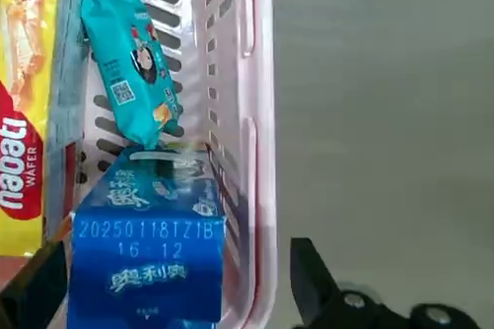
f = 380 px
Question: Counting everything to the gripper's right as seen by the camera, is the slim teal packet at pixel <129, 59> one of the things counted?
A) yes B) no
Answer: B

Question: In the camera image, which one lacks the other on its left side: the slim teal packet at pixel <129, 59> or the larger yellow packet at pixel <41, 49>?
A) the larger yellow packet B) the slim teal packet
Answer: A

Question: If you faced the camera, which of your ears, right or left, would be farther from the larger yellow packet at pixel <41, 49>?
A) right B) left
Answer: B

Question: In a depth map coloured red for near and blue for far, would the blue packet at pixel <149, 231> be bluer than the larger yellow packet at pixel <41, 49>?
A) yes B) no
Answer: B

